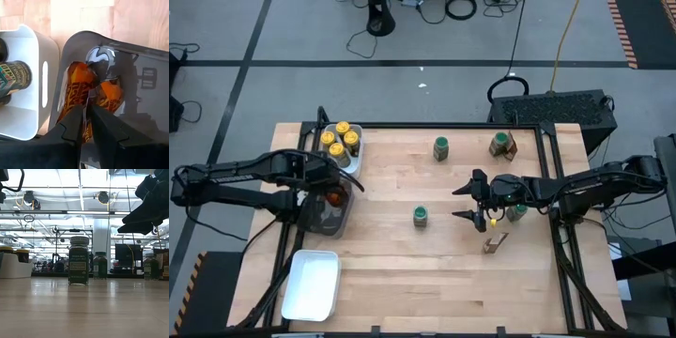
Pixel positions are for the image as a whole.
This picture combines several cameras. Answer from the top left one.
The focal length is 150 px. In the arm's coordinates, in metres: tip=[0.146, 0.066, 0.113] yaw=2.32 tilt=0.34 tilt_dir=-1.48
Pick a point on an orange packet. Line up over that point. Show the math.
Orange packet: at (78, 91)
Where the gripper would land: (101, 87)
Offset right in the image ≈ -0.013 m
Offset up in the image ≈ 0.009 m, after correcting for the viewing angle (in raw pixels, the point is below the landing spot)
Image right, in the arm's axes = (cos(yaw), sin(yaw)) = (cos(2.32), sin(2.32)) = (-0.681, 0.732)
Image up, in the arm's axes = (-sin(yaw), cos(yaw)) = (-0.732, -0.681)
Move = offset right × image right + offset up × image up = -0.013 × (-0.681, 0.732) + 0.009 × (-0.732, -0.681) = (0.002, -0.016) m
New position = tip + move = (0.146, 0.066) + (0.002, -0.016) = (0.148, 0.050) m
Distance to move = √(0.002² + (-0.016)²) = 0.016 m
Lined up to begin with (within 0.02 m)? 0.016 < 0.02, so yes
